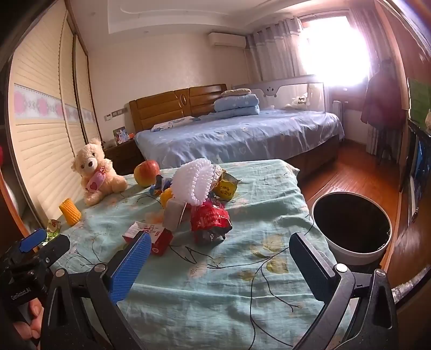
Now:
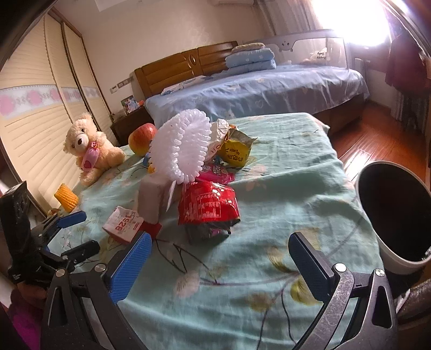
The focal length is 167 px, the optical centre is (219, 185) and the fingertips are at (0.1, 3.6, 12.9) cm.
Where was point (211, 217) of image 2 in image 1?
[216, 224]
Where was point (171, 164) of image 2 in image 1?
[191, 192]
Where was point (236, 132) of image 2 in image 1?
[227, 174]
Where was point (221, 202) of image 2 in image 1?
[221, 217]
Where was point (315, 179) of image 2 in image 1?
[280, 206]
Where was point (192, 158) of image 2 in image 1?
[202, 190]
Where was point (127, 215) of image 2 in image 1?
[146, 227]
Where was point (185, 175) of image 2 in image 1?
[197, 200]
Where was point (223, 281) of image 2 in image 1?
[222, 265]
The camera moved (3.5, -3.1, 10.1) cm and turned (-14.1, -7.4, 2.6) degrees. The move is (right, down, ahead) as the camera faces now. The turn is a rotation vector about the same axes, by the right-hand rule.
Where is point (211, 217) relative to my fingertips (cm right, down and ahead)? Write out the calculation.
In image 1: (216, 224)
Lens distortion: small
Corrected for the turn = (216, 224) rotated by (14.1, 7.4, -2.6) degrees = (238, 182)
Parallax in y = 182 − 217 = -35 px
Pixels from centre = 182 − 185 = -3 px
Depth = (focal length × move down − pixels from centre × move ahead) ÷ parallax = (167 × (-3.1) − (-3) × 10.1) ÷ (-35) = (-517.7 − (-30.3)) ÷ (-35) = -487.4 ÷ (-35) = 13.9 cm
Right of the camera = (x − centre x) × depth ÷ focal length = (211 − 219) × 13.9 ÷ 167 = -0.7 cm
Down from the camera = (y − centre y) × depth ÷ focal length = (217 − 185) × 13.9 ÷ 167 = 2.7 cm
From the fingertips = (right, down, depth) − fingertips = (-0.7, 2.7, 13.9) − (0.1, 3.6, 12.9) = (-0.8, -0.9, 1.0) cm
Would closing now pinch that exact spot? maybe
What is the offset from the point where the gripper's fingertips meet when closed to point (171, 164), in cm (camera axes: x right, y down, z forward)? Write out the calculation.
In image 1: (191, 192)
Lens distortion: small
Corrected for the turn = (191, 192) rotated by (14.1, 7.4, -2.6) degrees = (212, 151)
Parallax in x = 212 − 171 = 41 px
Pixels from centre = 212 − 219 = -7 px
Depth = (focal length × move right − pixels from centre × move ahead) ÷ parallax = (167 × 3.5 − (-7) × 10.1) ÷ 41 = (584.5 − (-70.7)) ÷ 41 = 655.2 ÷ 41 = 16.0 cm
Right of the camera = (x − centre x) × depth ÷ focal length = (171 − 219) × 16.0 ÷ 167 = -4.6 cm
Down from the camera = (y − centre y) × depth ÷ focal length = (164 − 185) × 16.0 ÷ 167 = -2.0 cm
From the fingertips = (right, down, depth) − fingertips = (-4.6, -2.0, 16.0) − (0.1, 3.6, 12.9) = (-4.7, -5.6, 3.1) cm
Would closing now pinch that exact spot? no
